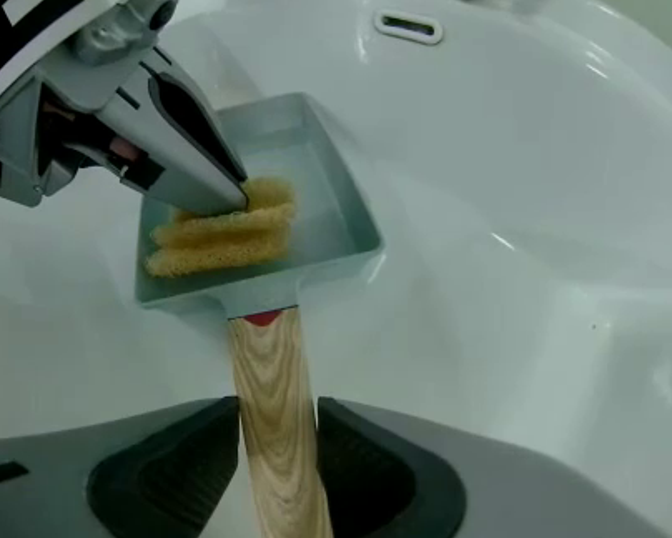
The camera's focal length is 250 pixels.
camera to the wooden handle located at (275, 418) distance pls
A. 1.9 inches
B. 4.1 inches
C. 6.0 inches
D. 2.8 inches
B

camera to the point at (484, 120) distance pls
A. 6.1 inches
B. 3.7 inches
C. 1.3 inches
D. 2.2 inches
A

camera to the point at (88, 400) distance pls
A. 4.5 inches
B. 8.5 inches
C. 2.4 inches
A

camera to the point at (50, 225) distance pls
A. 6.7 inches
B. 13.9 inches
A

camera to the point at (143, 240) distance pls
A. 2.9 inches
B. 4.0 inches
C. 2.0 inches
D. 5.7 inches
D

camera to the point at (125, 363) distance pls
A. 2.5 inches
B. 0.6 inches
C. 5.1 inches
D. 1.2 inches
C

